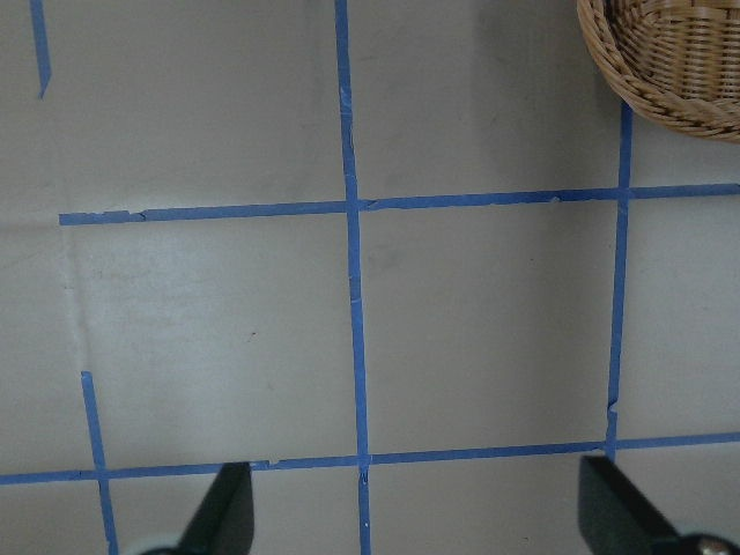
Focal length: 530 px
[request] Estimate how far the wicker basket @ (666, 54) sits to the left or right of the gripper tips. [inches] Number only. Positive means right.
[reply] 8.9
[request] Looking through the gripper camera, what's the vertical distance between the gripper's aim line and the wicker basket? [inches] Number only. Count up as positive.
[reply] 8.4
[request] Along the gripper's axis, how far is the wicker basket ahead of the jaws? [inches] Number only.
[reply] 11.5
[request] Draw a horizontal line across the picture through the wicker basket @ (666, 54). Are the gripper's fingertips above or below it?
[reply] below
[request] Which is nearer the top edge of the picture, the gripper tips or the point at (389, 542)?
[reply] the gripper tips
